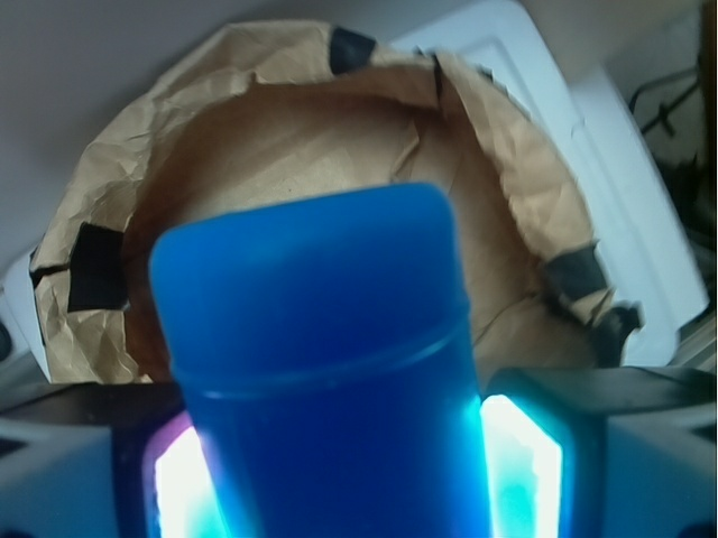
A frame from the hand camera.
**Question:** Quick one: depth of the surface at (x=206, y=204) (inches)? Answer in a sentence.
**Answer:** The z-distance from the camera to the surface at (x=206, y=204) is 9.2 inches.

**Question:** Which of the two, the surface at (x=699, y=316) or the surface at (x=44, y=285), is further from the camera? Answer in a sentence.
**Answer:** Given the surface at (x=699, y=316) and the surface at (x=44, y=285), the farther one from the lens is the surface at (x=699, y=316).

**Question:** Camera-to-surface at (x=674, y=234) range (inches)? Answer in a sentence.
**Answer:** From the viewpoint of this photo, the surface at (x=674, y=234) is 9.5 inches away.

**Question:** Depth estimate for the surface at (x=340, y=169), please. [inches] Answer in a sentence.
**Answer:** Seen from the camera, the surface at (x=340, y=169) lies at a depth of 9.2 inches.

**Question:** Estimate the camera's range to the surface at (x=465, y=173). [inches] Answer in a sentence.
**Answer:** Looking through the camera, the surface at (x=465, y=173) is about 9.1 inches away.

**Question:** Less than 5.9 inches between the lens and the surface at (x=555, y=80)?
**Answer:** Nope

